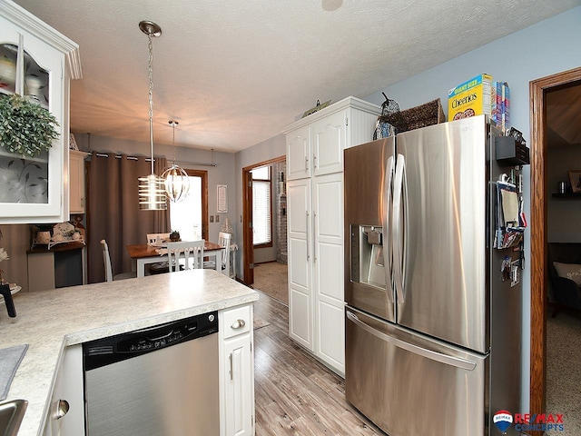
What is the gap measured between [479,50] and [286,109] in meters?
1.81

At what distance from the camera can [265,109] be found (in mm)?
3021

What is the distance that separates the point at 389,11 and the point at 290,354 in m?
2.80

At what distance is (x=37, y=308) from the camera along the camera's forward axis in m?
1.30

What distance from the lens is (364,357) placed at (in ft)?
5.70

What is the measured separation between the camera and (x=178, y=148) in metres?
4.79

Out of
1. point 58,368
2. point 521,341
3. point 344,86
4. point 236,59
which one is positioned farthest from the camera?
point 344,86

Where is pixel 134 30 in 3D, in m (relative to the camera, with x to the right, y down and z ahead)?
(-0.99, -1.19, 1.68)

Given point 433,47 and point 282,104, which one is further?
point 282,104

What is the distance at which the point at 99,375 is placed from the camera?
3.54 ft

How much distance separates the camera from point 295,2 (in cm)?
145

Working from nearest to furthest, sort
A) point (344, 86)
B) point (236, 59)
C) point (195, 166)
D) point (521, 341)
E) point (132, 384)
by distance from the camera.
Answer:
1. point (132, 384)
2. point (521, 341)
3. point (236, 59)
4. point (344, 86)
5. point (195, 166)

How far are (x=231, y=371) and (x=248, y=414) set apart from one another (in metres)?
0.31

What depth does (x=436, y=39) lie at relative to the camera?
178 centimetres

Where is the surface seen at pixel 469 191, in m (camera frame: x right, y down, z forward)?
(0.86, -0.13, 1.26)

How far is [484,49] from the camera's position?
6.08 ft

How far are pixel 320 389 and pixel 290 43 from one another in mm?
2581

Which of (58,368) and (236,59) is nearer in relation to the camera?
(58,368)

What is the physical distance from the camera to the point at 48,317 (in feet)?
3.89

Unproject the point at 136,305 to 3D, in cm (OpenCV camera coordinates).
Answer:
(-76, 43, 131)

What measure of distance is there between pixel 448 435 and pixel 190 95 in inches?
126

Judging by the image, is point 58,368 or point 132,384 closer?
point 58,368

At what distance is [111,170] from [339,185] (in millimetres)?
3708
